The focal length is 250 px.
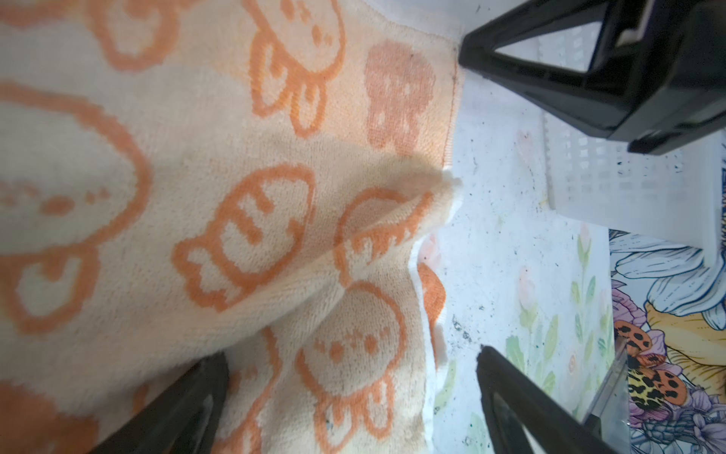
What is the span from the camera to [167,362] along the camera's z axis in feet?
0.259

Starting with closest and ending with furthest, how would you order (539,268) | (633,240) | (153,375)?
(153,375)
(539,268)
(633,240)

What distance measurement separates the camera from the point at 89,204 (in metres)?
0.074

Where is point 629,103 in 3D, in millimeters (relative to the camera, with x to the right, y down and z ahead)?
(103, -40, 95)

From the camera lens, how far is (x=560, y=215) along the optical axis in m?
0.300

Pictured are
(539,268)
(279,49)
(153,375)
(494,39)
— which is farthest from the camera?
(539,268)

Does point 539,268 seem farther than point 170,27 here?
Yes

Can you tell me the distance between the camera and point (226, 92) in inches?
3.56

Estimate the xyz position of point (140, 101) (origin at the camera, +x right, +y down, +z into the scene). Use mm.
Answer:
(-66, -33, 78)

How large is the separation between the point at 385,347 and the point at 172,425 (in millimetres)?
76

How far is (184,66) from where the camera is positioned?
3.28 inches

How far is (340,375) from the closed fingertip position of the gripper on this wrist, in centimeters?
1.1

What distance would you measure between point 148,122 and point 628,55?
0.169m

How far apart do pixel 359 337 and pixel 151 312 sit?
0.244ft

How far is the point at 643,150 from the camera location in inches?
5.19

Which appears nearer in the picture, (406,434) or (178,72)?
(178,72)

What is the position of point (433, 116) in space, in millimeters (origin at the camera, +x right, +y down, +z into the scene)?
(47, -57, 152)

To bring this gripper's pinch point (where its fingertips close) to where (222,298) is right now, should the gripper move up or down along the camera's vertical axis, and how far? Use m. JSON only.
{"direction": "up", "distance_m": 0.024}

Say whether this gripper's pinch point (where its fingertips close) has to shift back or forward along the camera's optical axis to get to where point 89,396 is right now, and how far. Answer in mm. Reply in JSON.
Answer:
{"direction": "back", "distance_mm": 22}

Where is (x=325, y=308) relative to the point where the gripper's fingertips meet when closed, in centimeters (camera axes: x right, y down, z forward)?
(-1.1, -1.7, 0.9)

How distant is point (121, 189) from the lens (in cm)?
7.7

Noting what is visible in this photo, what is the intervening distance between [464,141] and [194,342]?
19.7cm

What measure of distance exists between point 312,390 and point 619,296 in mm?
650

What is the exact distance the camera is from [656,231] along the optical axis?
8.22 inches

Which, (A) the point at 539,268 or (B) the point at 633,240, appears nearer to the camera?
(A) the point at 539,268

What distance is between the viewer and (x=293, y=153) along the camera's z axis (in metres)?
0.107
